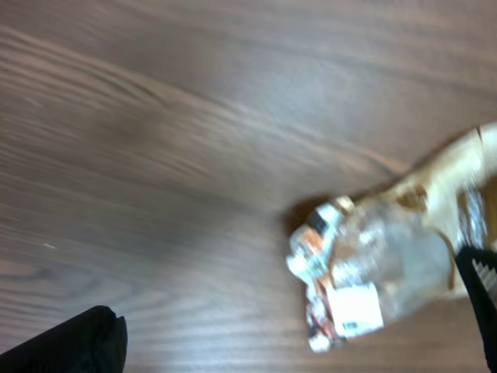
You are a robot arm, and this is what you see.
To line the gripper up with the bag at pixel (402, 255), it needs to move 3.6 inches right.
The distance from the camera to the bag is 12.0 inches.
